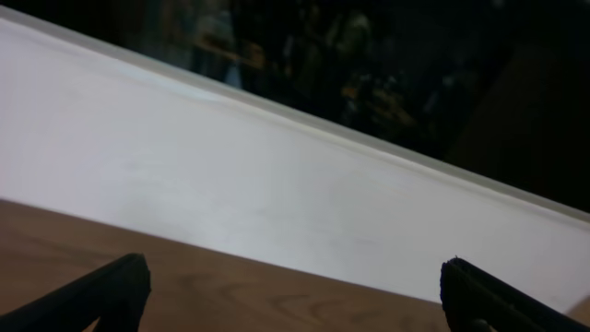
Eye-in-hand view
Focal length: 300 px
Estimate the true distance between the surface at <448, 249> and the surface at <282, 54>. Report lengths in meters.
0.618 meters
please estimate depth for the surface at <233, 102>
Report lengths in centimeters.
53.9 centimeters
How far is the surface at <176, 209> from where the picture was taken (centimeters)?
64.7 centimeters
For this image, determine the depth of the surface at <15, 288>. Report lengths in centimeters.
49.0 centimeters
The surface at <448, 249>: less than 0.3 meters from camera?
No
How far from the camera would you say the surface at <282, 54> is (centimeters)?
59.6 centimeters
